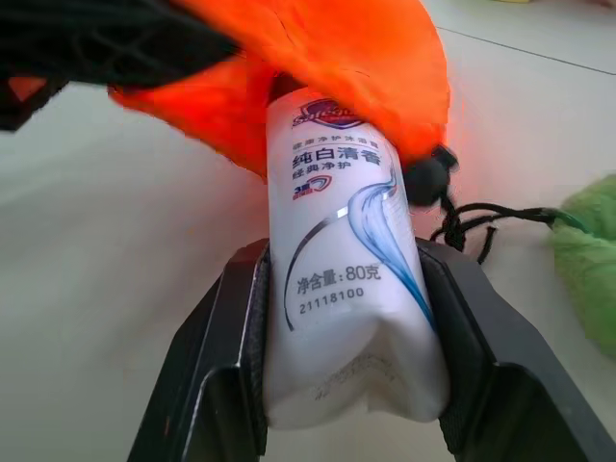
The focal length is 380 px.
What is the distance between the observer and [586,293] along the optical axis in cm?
11.2

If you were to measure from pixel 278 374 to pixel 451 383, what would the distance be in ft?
0.10

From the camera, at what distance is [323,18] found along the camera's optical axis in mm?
103

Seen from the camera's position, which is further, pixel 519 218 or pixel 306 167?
pixel 519 218

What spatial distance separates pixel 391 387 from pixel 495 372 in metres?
0.02

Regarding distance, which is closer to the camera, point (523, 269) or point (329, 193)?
point (329, 193)

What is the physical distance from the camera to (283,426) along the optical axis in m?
0.07

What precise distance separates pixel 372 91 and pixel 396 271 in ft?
0.19

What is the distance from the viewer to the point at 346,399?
0.07 metres

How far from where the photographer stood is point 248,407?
59 millimetres

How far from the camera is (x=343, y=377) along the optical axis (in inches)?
2.55

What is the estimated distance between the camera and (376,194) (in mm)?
78

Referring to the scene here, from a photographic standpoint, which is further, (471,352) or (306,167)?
(306,167)

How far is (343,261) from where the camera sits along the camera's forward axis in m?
0.07

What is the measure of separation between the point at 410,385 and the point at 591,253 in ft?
0.29

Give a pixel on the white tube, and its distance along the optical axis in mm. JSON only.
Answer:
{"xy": [341, 269], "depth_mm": 65}

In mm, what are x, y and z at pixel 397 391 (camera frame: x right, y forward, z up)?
(17, 66, -28)

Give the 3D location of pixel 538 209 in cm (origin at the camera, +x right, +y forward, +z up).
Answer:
(8.7, 13.9, 0.8)
